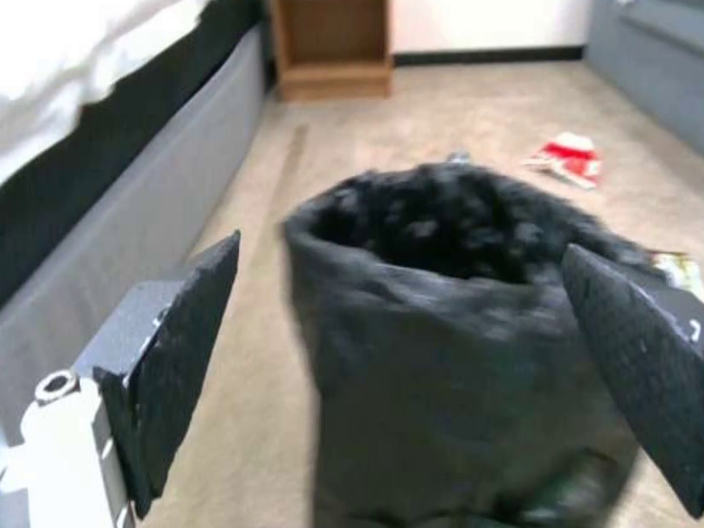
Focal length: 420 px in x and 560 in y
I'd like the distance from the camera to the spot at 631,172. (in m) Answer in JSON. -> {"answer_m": 1.005}
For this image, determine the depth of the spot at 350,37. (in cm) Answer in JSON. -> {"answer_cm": 161.3}
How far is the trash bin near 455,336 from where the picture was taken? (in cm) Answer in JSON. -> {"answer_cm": 18.6}
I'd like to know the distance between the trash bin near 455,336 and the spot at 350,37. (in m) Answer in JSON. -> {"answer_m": 1.579}
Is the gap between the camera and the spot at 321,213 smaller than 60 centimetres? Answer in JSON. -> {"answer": true}
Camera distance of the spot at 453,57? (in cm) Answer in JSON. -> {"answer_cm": 174.3}
